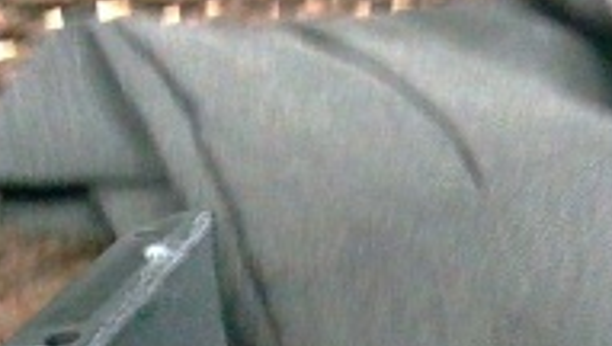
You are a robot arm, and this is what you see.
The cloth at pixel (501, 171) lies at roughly 13.2 centimeters from the camera.
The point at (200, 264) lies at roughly 9.4 centimeters from the camera.
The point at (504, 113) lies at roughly 14.3 centimeters from the camera.
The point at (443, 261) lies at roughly 12.3 centimeters from the camera.
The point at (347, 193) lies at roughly 12.6 centimeters from the camera.
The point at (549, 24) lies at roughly 17.7 centimeters from the camera.
